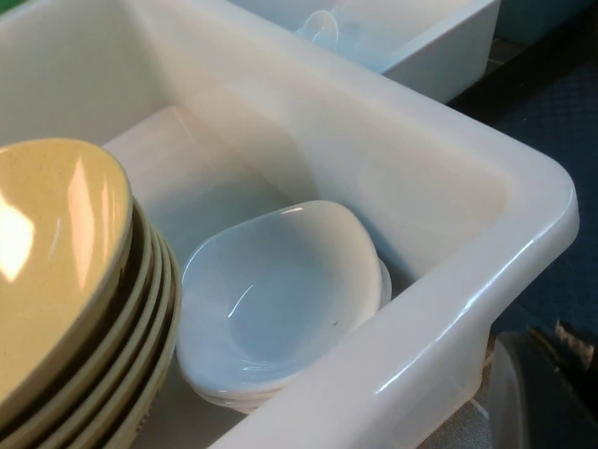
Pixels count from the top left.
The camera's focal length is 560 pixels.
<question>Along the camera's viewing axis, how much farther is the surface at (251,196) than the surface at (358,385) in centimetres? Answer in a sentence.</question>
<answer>Measured from the camera, the surface at (251,196) sits behind the surface at (358,385) by 30 cm.</answer>
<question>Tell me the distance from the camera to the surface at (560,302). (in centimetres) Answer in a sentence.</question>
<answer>The photo places the surface at (560,302) at a depth of 33 cm.</answer>
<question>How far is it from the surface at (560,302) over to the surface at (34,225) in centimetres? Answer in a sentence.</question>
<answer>The real-world distance between the surface at (560,302) and the surface at (34,225) is approximately 32 cm.</answer>
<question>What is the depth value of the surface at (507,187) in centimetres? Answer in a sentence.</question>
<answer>In this image, the depth of the surface at (507,187) is roughly 22 cm.</answer>
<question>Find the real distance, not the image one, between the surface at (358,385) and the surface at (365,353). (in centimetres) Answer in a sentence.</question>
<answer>A straight line from the surface at (358,385) to the surface at (365,353) would be 1 cm long.</answer>
